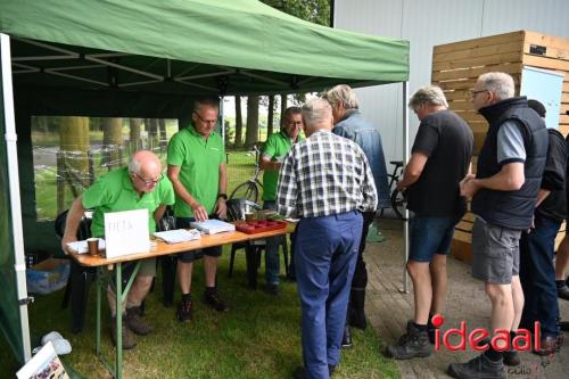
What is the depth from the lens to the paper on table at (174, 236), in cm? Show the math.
Edges: (155, 237), (200, 232)
Physical span parallel to the image plane ≈ 27.2 cm
Apparent span = √((200 − 155)² + (237 − 232)²) = 45 px
Focal length ≈ 440 px
Distance from the camera = focal length × physical span ÷ apparent span = 440 × 27.2 ÷ 45 = 266.0 cm
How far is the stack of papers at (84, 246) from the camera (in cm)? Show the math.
Edges: (67, 248), (105, 243)
Physical span parallel to the image plane ≈ 20.4 cm
Apparent span = √((105 − 67)² + (248 − 243)²) = 38 px
Distance from the camera = focal length × physical span ÷ apparent span = 440 × 20.4 ÷ 38 = 236.2 cm
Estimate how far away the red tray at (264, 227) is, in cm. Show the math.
Edges: (235, 229), (287, 224)
Physical span parallel to the image plane ≈ 34.3 cm
Apparent span = √((287 − 235)² + (229 − 224)²) = 52 px
Distance from the camera = focal length × physical span ÷ apparent span = 440 × 34.3 ÷ 52 = 290.2 cm
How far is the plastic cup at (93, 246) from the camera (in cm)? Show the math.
Edges: (92, 237), (92, 255)
Physical span parallel to the image plane ≈ 9.0 cm
Apparent span = 255 − 237 = 18 px
Distance from the camera = focal length × physical span ÷ apparent span = 440 × 9.0 ÷ 18 = 220.0 cm
